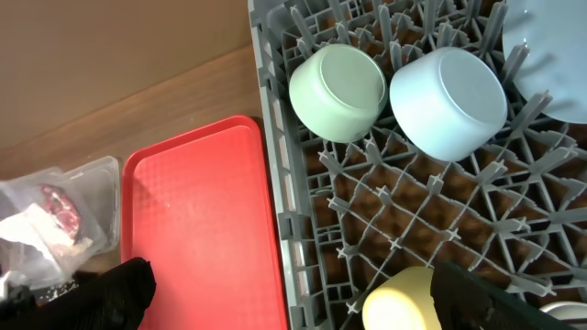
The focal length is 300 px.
Q: How far is the light blue plate at <550, 41> from me, looking through this camera (cm)?
A: 30 centimeters
Q: How far is the light blue bowl at <448, 101> from me, looking through this camera (cm)?
A: 26 centimeters
Q: How far is the spot at pixel <226, 104> from me, looking through this camera (cm)?
A: 52 centimeters
Q: How far is the pale green bowl at <338, 82> from me, looking through this camera (cm)?
A: 32 centimeters
Q: How far is the spot at pixel <92, 205> from me, looking through this camera (cm)?
A: 58 centimeters
Q: How far is the spot at pixel <495, 293> from me, looking through this camera (cm)?
A: 7 centimeters
Q: What's the depth of the spot at pixel <513, 85> in this frame (cm)?
A: 33 centimeters
Q: At what distance from the camera does the spot at pixel <303, 305> appear (cm)?
A: 31 centimeters
